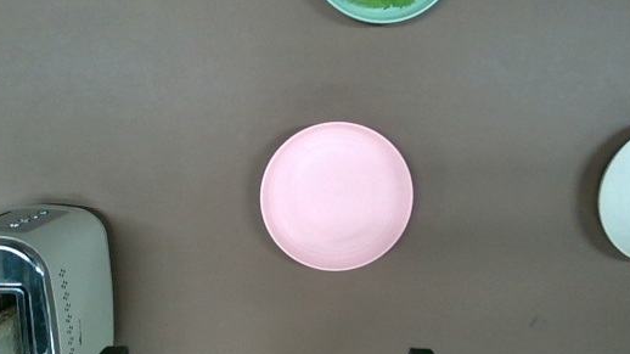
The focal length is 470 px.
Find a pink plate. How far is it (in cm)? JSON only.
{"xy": [336, 200], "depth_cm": 63.6}
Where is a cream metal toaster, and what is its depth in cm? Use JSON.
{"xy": [33, 259], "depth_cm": 47.2}
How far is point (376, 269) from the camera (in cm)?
65.9
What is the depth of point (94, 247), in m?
0.591
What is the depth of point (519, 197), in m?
0.642
